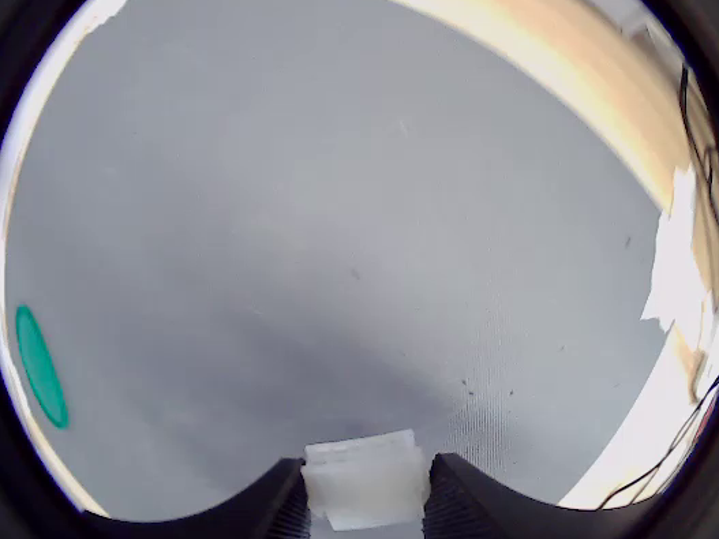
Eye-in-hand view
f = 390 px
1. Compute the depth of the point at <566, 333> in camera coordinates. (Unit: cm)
11.0 centimeters
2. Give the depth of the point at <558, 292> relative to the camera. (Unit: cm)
10.9 centimeters
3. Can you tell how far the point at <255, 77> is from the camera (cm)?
10.6 centimeters
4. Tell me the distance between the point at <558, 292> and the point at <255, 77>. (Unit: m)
0.121 meters
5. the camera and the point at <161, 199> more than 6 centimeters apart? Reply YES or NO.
YES
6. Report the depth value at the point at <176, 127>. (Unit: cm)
10.9 centimeters
